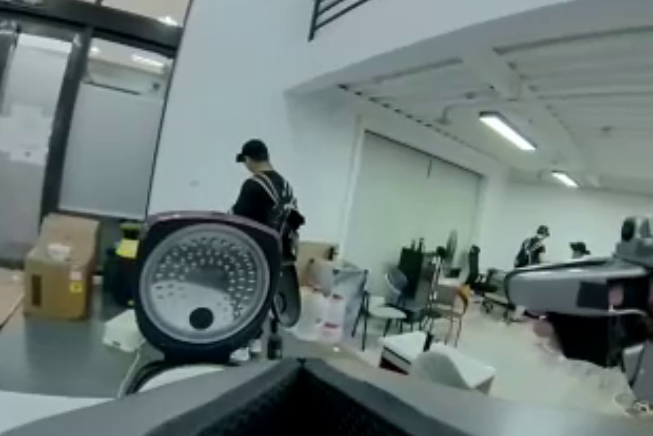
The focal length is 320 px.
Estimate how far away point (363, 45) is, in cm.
231.8
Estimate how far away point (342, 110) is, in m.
3.782
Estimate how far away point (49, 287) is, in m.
1.969
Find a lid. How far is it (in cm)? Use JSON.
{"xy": [205, 283], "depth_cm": 54.7}
